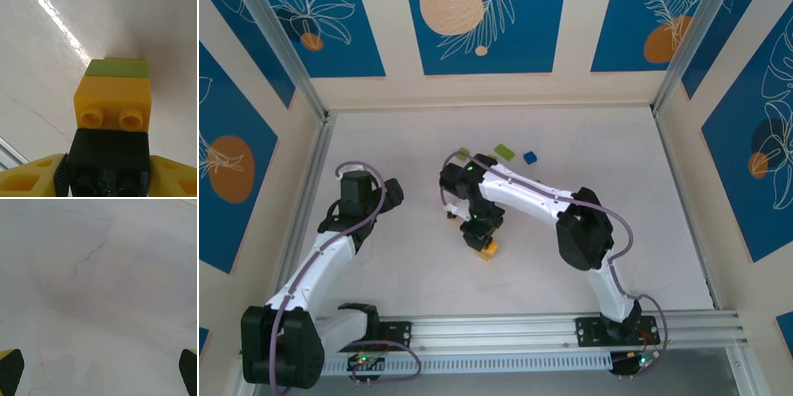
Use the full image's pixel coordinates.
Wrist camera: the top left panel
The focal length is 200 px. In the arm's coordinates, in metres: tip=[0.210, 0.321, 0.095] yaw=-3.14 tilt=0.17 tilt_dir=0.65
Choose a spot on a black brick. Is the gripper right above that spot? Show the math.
Black brick: at (108, 148)
Where the gripper would land: (107, 163)
Gap right in the picture ≈ 0.001 m
Gap up in the picture ≈ 0.015 m
Picture right, in the arm's axes = (cos(yaw), sin(yaw)) = (cos(-3.14), sin(-3.14)) = (-1.000, -0.002)
Picture up, in the arm's axes = (-sin(yaw), cos(yaw)) = (0.002, -1.000)
Move = gap right × picture right + gap up × picture up = 0.001 × (-1.000, -0.002) + 0.015 × (0.002, -1.000) = (-0.001, -0.015) m
Target = tip + move = (0.210, 0.321) + (-0.001, -0.015) = (0.209, 0.306) m
Distance to move = √((-0.001)² + (-0.015)²) = 0.015 m
Lined up (within 0.02 m)? 0.015 < 0.02, so yes
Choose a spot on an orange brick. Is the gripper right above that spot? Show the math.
Orange brick: at (113, 99)
Where the gripper would land: (107, 163)
Gap right in the picture ≈ 0.001 m
Gap up in the picture ≈ 0.031 m
Picture right, in the arm's axes = (cos(yaw), sin(yaw)) = (cos(-3.14), sin(-3.14)) = (-1.000, -0.002)
Picture up, in the arm's axes = (-sin(yaw), cos(yaw)) = (0.002, -1.000)
Move = gap right × picture right + gap up × picture up = 0.001 × (-1.000, -0.002) + 0.031 × (0.002, -1.000) = (-0.001, -0.031) m
Target = tip + move = (0.210, 0.321) + (-0.001, -0.031) = (0.209, 0.290) m
Distance to move = √((-0.001)² + (-0.031)²) = 0.031 m
Lined up (within 0.02 m)? 0.031 ≥ 0.02, so no
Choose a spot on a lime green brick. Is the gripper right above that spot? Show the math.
Lime green brick: at (118, 68)
Where the gripper would land: (107, 163)
Gap right in the picture ≈ 0.000 m
Gap up in the picture ≈ 0.030 m
Picture right, in the arm's axes = (cos(yaw), sin(yaw)) = (cos(-3.14), sin(-3.14)) = (-1.000, -0.002)
Picture up, in the arm's axes = (-sin(yaw), cos(yaw)) = (0.002, -1.000)
Move = gap right × picture right + gap up × picture up = 0.000 × (-1.000, -0.002) + 0.030 × (0.002, -1.000) = (0.000, -0.030) m
Target = tip + move = (0.210, 0.321) + (0.000, -0.030) = (0.210, 0.291) m
Distance to move = √(0.000² + (-0.030)²) = 0.030 m
Lined up (within 0.02 m)? 0.030 ≥ 0.02, so no
